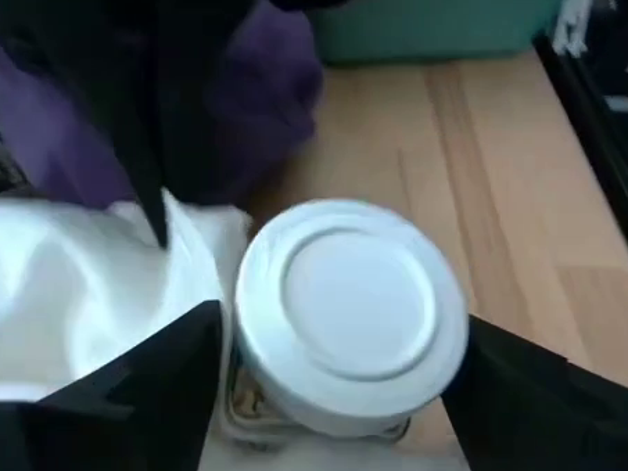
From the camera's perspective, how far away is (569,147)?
29.6cm

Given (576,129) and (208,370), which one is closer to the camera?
(208,370)

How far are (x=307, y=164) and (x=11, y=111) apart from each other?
14.5cm

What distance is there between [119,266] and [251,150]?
0.087 metres

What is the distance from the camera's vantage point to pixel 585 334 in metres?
0.219

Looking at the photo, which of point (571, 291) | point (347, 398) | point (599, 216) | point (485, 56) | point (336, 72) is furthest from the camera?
point (485, 56)

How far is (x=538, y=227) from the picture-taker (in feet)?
0.831

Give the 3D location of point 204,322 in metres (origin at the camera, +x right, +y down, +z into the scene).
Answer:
(-0.022, 0.018, 0.089)

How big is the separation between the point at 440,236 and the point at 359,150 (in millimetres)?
69

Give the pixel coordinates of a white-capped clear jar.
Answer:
(350,313)

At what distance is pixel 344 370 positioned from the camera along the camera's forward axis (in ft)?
0.256

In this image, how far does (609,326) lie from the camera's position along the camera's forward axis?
0.224 meters

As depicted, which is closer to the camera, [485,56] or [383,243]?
[383,243]

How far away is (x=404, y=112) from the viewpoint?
29.1 cm

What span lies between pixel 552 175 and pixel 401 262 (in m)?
0.227

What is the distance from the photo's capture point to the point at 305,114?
0.745ft

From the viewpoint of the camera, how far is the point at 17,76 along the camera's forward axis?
15.4 centimetres

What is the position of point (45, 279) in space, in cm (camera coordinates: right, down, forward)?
(-7.9, 1.3, 12.5)
